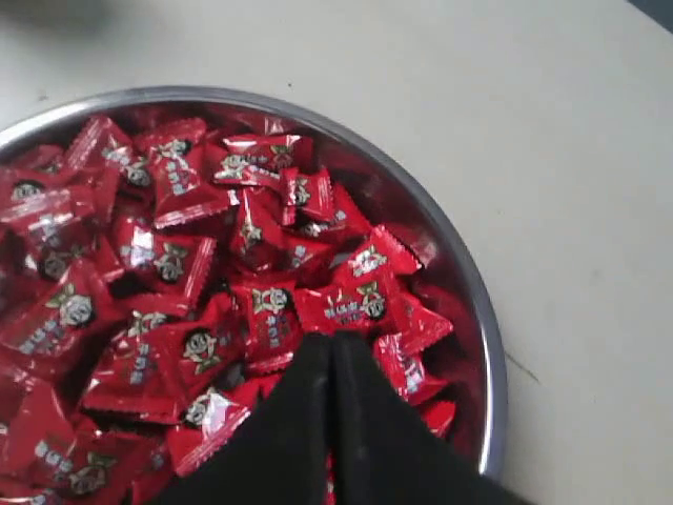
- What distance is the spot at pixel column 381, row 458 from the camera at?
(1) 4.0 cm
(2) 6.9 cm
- (2) 6.9 cm
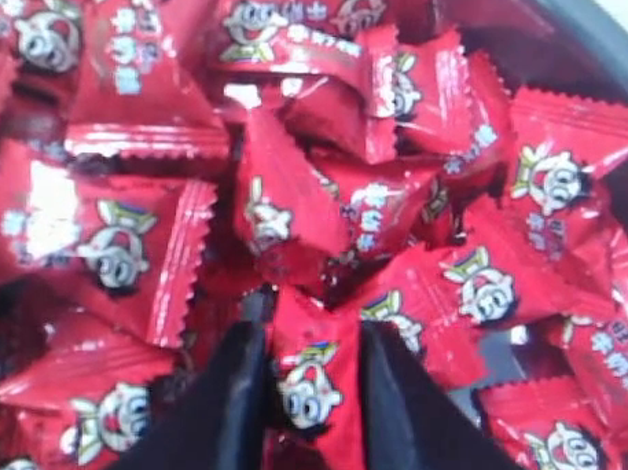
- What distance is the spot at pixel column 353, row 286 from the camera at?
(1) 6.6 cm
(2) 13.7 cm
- (2) 13.7 cm
